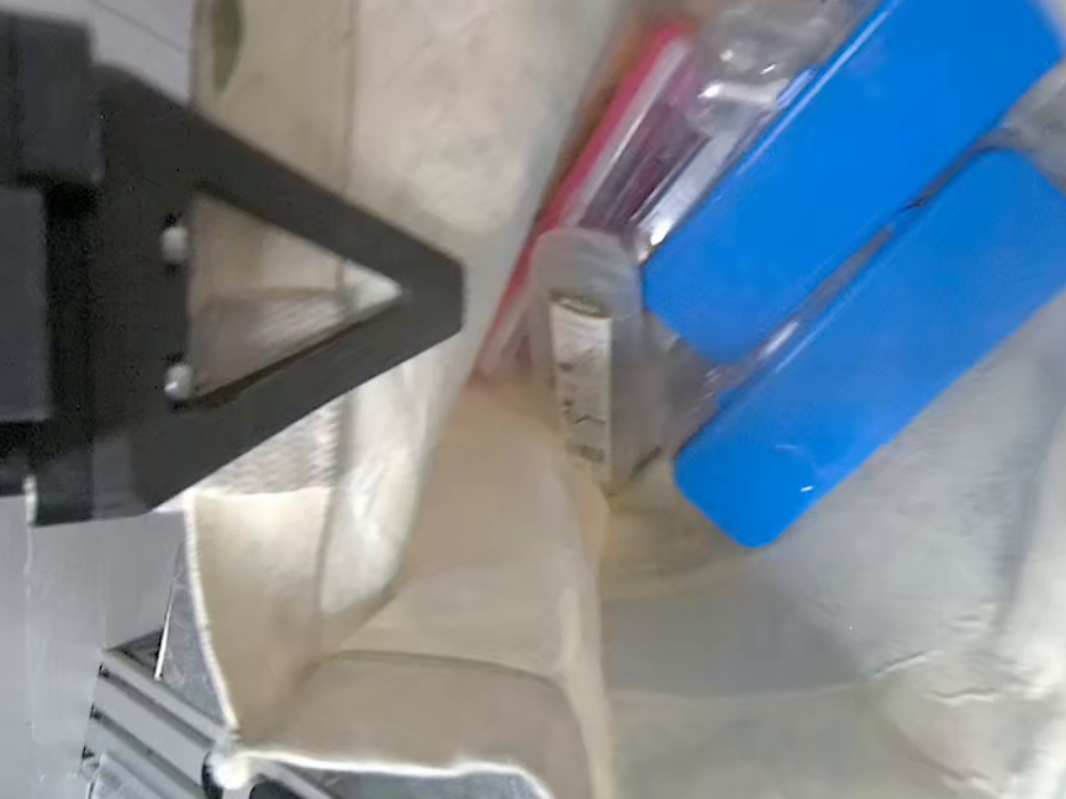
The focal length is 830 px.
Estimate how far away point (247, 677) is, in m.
0.178
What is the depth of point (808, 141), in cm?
27.0
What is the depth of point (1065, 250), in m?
0.269
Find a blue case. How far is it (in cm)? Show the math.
Pixel: (992, 248)
Edges: (833, 298), (927, 404)
Size in pixels = √((927 - 833)² + (404 - 298)²) = 142 px
Actual size ≈ 4.9 cm
Distance = focal length · actual size / size in pixels = 830 · 4.9 / 142 = 28.6 cm
